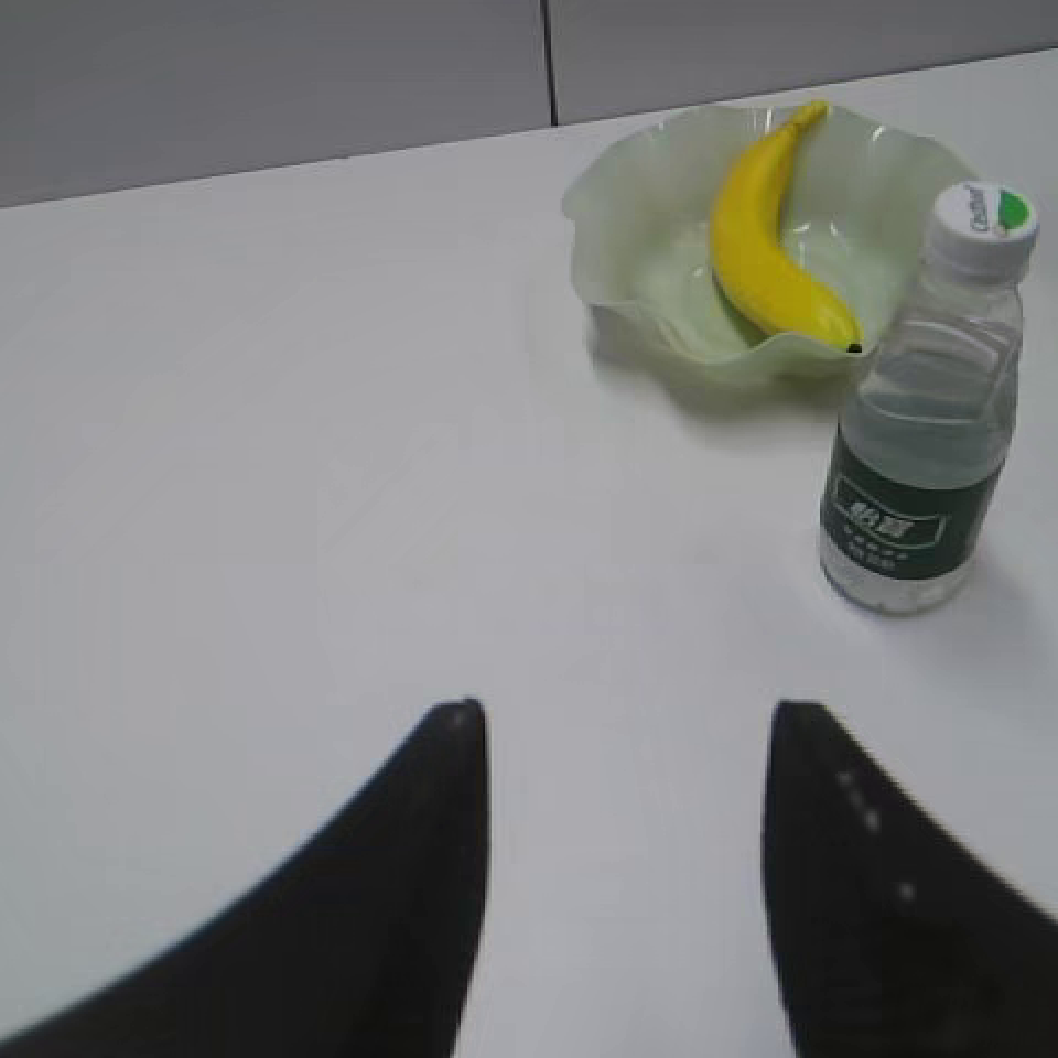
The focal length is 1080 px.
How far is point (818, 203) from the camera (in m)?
0.590
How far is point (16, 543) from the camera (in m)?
0.468
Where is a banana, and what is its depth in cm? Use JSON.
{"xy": [765, 221], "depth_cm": 54.9}
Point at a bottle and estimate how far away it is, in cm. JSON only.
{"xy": [922, 441], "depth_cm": 33.5}
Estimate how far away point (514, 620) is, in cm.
42.4
